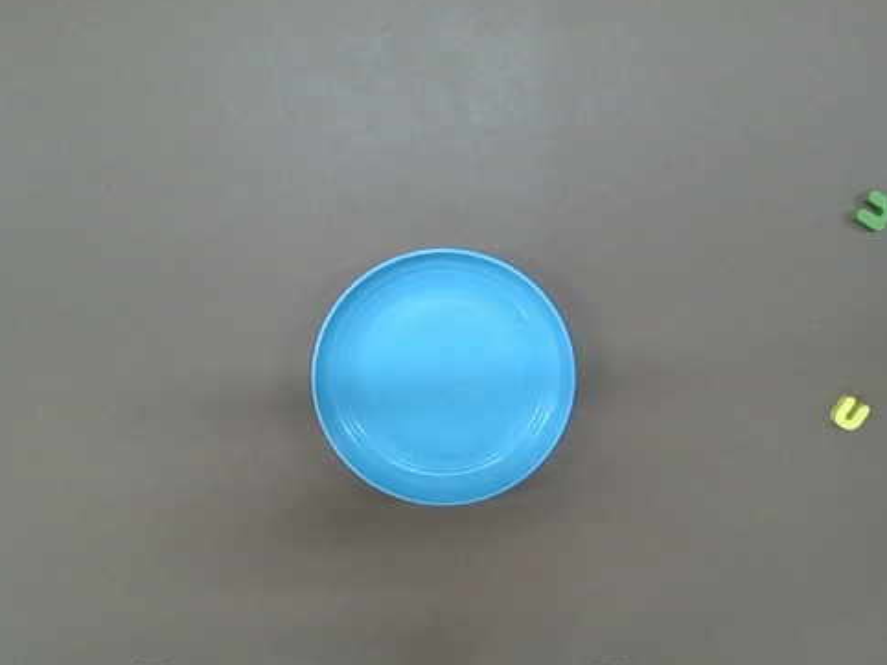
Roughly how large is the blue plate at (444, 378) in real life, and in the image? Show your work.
Physical size ≈ 19.7 cm
Edges: (311, 377), (575, 377)
Size in the image = 575 - 311 = 264 px
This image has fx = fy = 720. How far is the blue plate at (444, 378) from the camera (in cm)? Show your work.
Distance from the camera = focal length × physical size / size in the image = 720 × 19.7 / 264 = 53.7 cm
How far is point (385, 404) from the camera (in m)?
0.557
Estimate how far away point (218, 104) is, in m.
0.505
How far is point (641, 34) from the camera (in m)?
0.494
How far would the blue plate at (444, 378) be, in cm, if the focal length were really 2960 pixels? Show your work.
Distance from the camera = focal length × physical size / size in the image = 2960 × 19.7 / 264 = 220.9 cm
